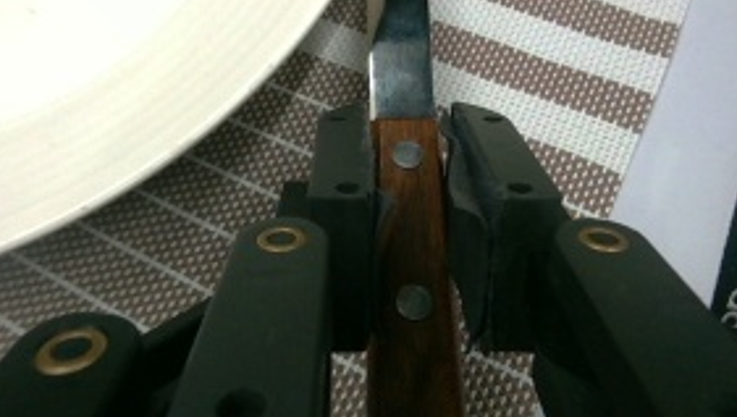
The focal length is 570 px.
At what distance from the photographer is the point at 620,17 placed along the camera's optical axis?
0.14 metres

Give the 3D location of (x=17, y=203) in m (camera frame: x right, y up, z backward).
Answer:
(-0.061, 0.001, -0.099)

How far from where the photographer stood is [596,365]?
64mm

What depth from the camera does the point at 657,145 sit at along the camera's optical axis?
13.1 cm

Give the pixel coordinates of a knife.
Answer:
[415, 255]

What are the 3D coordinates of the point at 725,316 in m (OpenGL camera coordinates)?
(0.074, -0.022, -0.118)

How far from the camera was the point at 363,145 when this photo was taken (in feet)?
0.31

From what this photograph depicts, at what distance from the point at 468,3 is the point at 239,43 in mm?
67

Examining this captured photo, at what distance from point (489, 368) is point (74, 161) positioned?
89 mm

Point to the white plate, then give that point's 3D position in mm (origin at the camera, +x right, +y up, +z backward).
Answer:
[14, 32], at (-94, 47, -148)

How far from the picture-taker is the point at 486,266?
82 mm

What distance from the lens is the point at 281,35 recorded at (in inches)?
4.21

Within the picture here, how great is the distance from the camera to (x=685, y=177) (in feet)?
0.42

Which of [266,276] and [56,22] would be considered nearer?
[266,276]

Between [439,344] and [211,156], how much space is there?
77 millimetres

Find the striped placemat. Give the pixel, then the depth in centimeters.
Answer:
[565, 19], 14.3 centimeters

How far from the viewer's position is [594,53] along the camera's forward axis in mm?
140

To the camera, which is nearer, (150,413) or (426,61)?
(150,413)

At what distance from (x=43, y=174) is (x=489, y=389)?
0.308 feet

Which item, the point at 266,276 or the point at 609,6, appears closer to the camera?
the point at 266,276
